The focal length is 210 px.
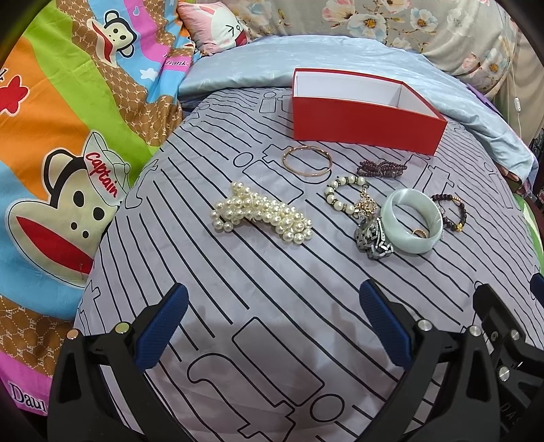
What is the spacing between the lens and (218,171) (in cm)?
25.0

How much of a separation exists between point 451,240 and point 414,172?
106 millimetres

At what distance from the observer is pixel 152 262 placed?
0.609ft

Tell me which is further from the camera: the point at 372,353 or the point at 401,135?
the point at 401,135

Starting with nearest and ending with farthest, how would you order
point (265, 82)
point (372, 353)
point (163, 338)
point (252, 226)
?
point (163, 338)
point (372, 353)
point (252, 226)
point (265, 82)

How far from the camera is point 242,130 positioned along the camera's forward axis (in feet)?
0.993

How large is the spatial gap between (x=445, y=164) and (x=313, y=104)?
22.7cm

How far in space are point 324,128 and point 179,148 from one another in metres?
0.221

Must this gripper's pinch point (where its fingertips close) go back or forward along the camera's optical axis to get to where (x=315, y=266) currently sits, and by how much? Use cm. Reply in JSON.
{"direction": "forward", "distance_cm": 4.4}

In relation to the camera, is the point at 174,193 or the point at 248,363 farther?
the point at 174,193

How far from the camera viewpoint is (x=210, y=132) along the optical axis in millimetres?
309

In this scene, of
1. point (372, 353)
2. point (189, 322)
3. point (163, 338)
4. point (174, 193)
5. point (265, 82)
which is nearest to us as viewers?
point (163, 338)

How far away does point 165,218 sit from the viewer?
0.216 meters

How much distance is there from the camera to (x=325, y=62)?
46.3 cm

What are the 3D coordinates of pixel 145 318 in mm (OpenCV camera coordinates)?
(-56, 43, 72)

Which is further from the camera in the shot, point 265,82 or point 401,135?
point 265,82

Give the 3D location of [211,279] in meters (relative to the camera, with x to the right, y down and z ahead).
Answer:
(-0.053, 0.051, 0.175)

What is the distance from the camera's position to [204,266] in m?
0.183

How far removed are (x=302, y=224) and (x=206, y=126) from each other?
259 millimetres

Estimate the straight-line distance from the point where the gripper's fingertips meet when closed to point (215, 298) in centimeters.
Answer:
6.6

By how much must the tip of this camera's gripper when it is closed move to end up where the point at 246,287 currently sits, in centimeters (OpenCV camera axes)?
(-2.1, 2.0, 3.8)

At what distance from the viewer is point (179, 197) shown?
0.757 feet

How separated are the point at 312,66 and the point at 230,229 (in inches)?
19.43

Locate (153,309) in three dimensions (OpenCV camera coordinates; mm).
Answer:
(-55, 41, 80)

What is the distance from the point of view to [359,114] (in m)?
0.226

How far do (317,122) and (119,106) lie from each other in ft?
1.284

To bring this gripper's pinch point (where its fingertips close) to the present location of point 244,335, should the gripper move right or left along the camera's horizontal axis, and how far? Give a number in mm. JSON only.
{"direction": "left", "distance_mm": 21}
